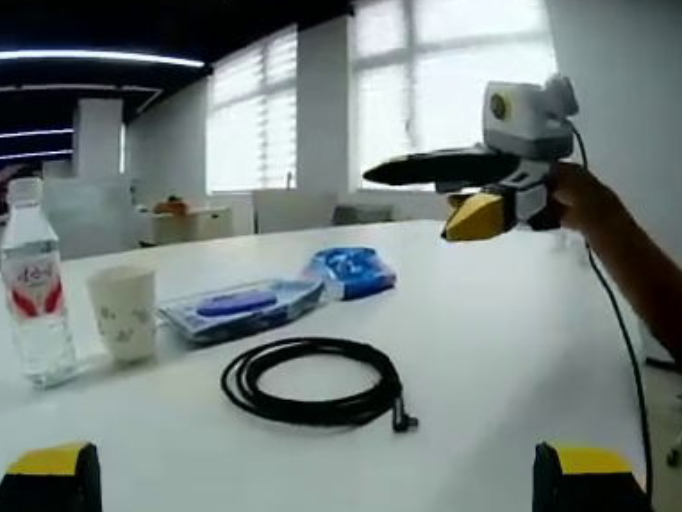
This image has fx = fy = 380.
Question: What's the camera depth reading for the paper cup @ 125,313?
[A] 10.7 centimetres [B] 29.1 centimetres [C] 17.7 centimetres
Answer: B

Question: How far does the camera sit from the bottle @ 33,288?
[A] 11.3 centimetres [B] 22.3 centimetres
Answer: B

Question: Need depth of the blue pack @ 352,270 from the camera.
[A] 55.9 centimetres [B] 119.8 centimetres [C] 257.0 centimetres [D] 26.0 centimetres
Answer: A

